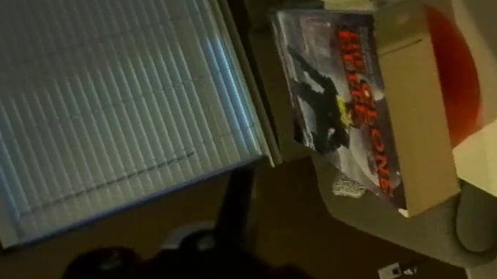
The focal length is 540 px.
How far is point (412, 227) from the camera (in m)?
1.623
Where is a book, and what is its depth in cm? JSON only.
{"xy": [367, 106], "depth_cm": 28.3}
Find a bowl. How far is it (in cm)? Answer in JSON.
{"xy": [457, 80], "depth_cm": 31.7}
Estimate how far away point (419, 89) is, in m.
0.263
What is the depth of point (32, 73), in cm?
229.8
